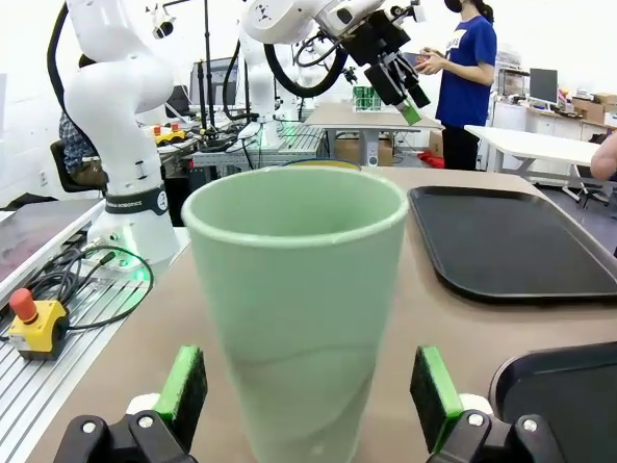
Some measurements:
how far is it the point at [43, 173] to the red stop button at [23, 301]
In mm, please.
About 2745 mm

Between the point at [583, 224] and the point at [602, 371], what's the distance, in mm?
About 3362 mm

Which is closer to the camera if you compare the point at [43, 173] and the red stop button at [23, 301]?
The red stop button at [23, 301]

